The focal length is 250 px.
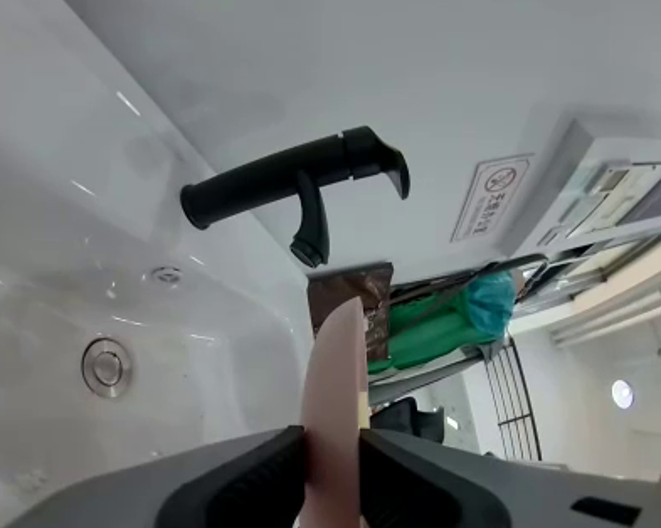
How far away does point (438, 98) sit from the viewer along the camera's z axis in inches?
10.68

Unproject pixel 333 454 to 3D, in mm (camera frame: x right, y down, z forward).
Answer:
(1, 75, 83)

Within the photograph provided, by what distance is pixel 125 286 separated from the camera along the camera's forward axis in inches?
7.98

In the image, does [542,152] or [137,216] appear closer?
[137,216]

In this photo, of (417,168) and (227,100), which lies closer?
(227,100)

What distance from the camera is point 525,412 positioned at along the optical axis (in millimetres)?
3779

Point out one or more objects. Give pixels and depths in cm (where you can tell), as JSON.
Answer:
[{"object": "pink plate", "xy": [332, 359]}, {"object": "black faucet", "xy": [293, 182], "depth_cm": 20.9}]

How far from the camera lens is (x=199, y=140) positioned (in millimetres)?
258

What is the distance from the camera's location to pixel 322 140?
0.675 ft

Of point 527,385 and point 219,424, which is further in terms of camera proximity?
point 527,385

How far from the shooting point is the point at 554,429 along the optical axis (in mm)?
3452

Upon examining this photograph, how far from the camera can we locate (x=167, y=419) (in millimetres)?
239

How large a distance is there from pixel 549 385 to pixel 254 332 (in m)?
6.138

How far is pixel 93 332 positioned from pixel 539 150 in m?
0.675

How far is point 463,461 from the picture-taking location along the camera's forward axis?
58mm

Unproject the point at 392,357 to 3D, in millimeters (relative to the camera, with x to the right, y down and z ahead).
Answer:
(209, 308, 794)

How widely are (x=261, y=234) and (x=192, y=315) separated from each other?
154 mm

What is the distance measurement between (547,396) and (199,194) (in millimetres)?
6295
